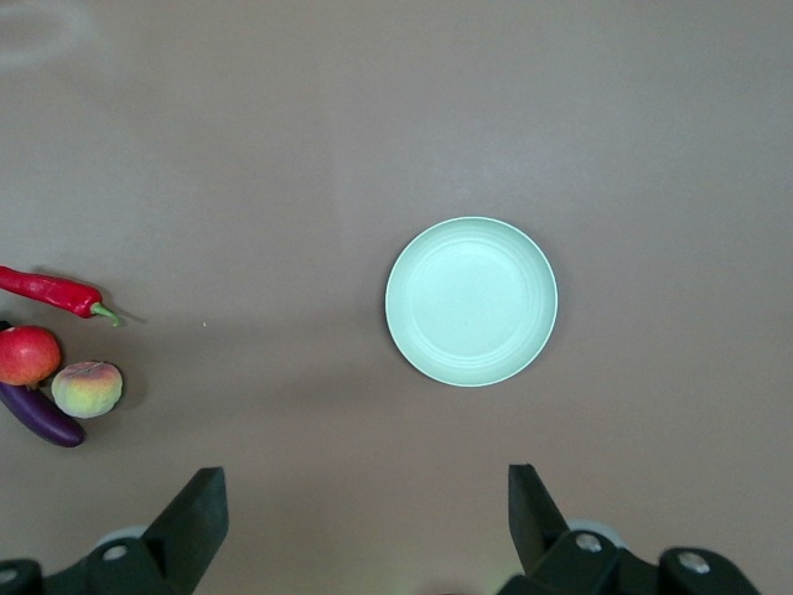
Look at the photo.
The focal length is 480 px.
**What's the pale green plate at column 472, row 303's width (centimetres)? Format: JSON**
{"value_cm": 22.2}

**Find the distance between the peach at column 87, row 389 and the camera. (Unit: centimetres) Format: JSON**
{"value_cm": 61.6}

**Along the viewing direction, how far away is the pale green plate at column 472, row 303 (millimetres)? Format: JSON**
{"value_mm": 640}

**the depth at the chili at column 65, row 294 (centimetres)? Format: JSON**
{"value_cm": 63.1}

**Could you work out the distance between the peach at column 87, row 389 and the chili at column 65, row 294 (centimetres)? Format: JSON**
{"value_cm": 13.1}

